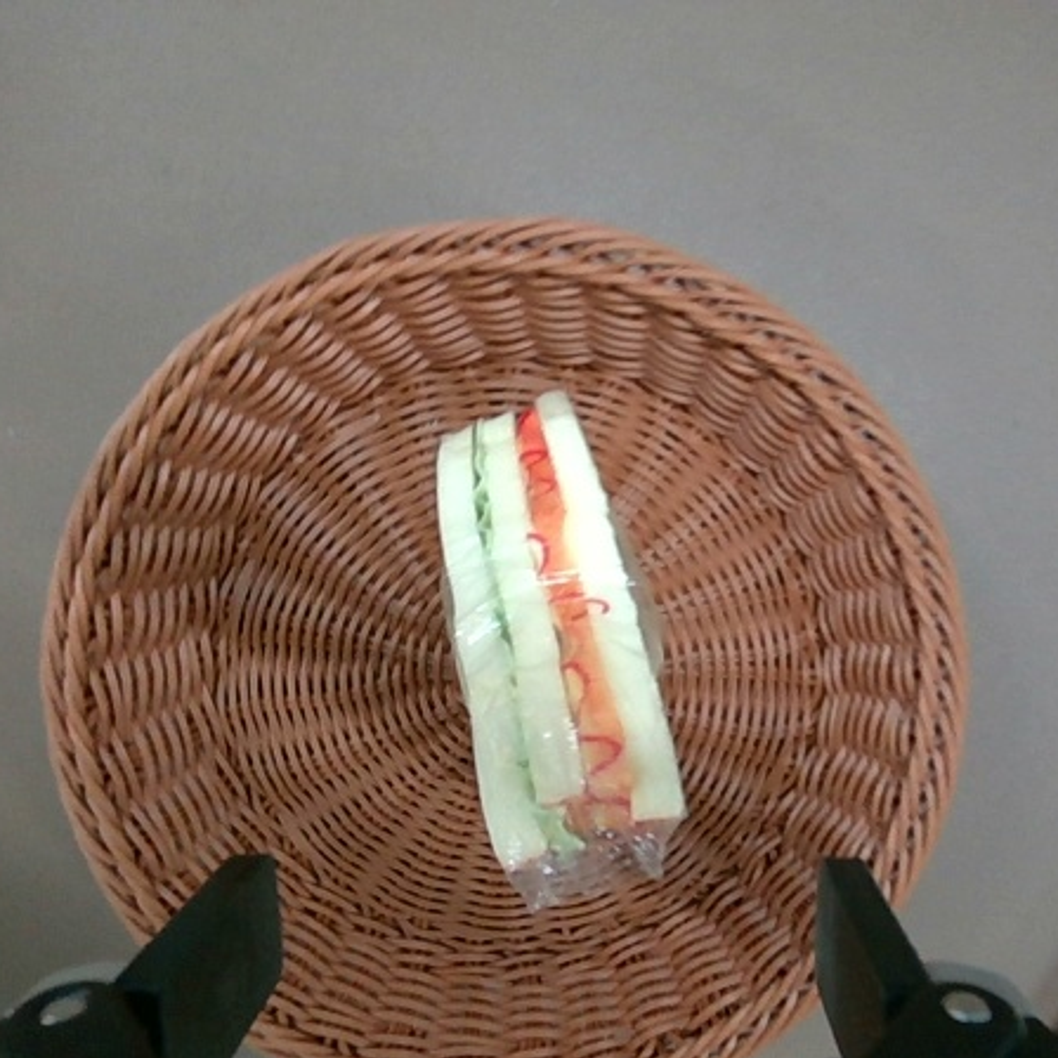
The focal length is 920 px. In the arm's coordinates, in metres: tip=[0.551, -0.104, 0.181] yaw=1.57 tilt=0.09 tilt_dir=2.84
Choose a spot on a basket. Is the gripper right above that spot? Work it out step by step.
Basket: at (251, 686)
Spot straight below the gripper: (564, 784)
Gap right in the picture ≈ -0.117 m
Gap up in the picture ≈ 0.003 m
Picture right, in the arm's axes = (cos(yaw), sin(yaw)) = (cos(1.57), sin(1.57)) = (0.001, 1.000)
Picture up, in the arm's axes = (-sin(yaw), cos(yaw)) = (-1.000, 0.001)
Move = gap right · picture right + gap up · picture up = -0.117 · (0.001, 1.000) + 0.003 · (-1.000, 0.001) = (-0.003, -0.117) m
Target = tip + move = (0.551, -0.104) + (-0.003, -0.117) = (0.548, -0.221) m
Distance to move = √((-0.003)² + (-0.117)²) = 0.117 m
Lined up (within 0.02 m)? 0.117 ≥ 0.02, so no
